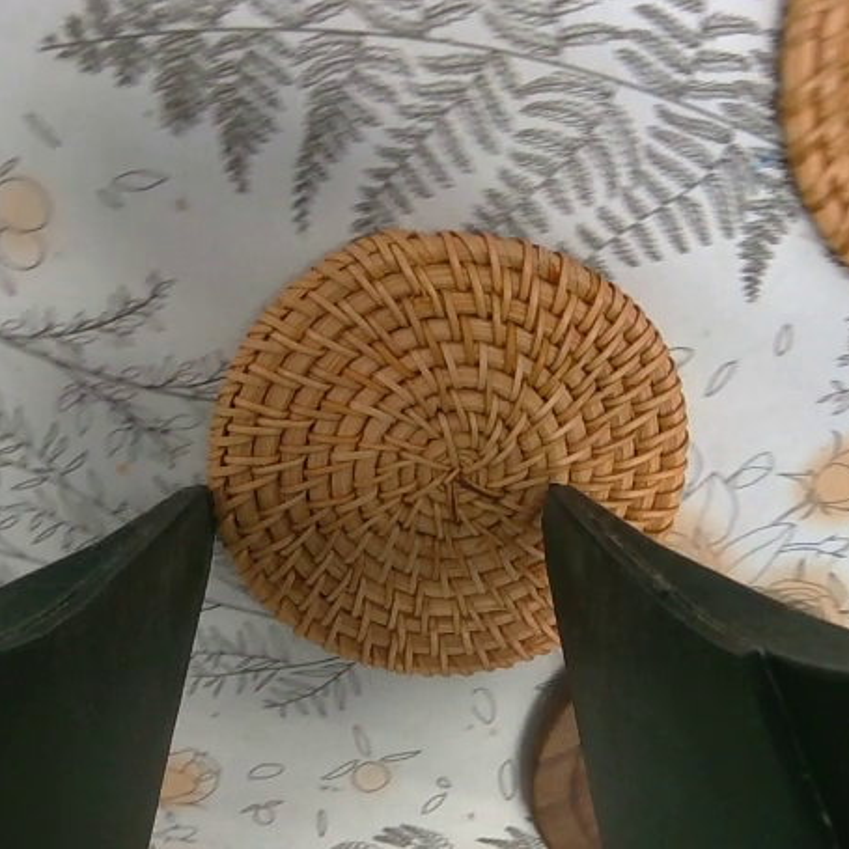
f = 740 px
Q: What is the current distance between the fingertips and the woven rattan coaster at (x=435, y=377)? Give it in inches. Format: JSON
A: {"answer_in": 1.1}
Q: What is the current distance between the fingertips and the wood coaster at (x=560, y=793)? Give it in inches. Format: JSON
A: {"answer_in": 3.7}
